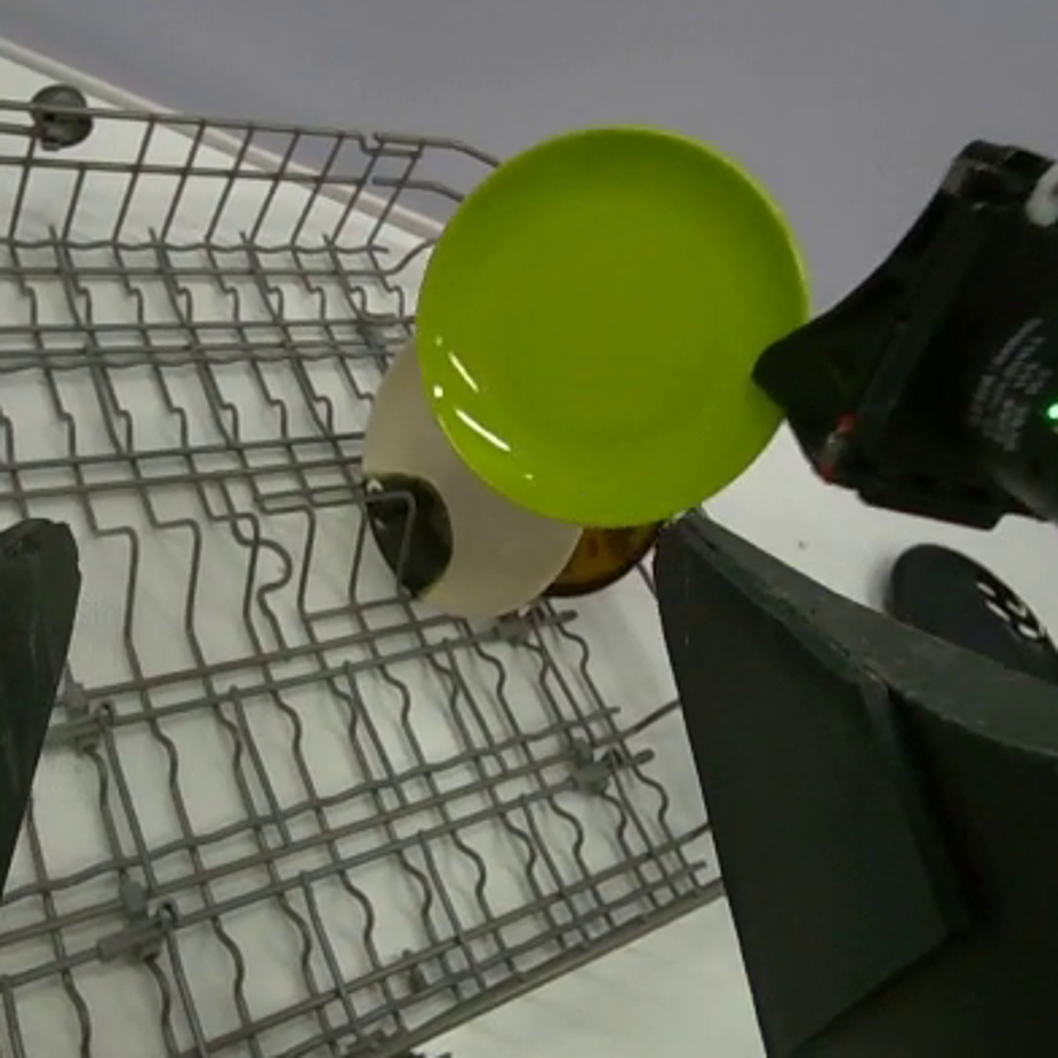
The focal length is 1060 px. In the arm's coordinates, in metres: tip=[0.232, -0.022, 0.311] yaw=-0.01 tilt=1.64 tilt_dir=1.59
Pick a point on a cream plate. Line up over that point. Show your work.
Cream plate: at (441, 530)
Where the gripper would land: (17, 1039)
Gap right in the image: about 0.149 m
Gap up in the image: about 0.237 m
Image right, in the arm's axes = (cos(yaw), sin(yaw)) = (cos(-0.01), sin(-0.01)) = (1.000, -0.010)
Image up, in the arm's axes = (-sin(yaw), cos(yaw)) = (0.010, 1.000)
Move = gap right * image right + gap up * image up = 0.149 * (1.000, -0.010) + 0.237 * (0.010, 1.000) = (0.151, 0.236) m
Goal = tip + move = (0.232, -0.022) + (0.151, 0.236) = (0.383, 0.214) m
Length of the move = sqrt(0.151^2 + 0.236^2) = 0.280 m
Lined up already (within 0.02 m)? 0.280 >= 0.02, so no
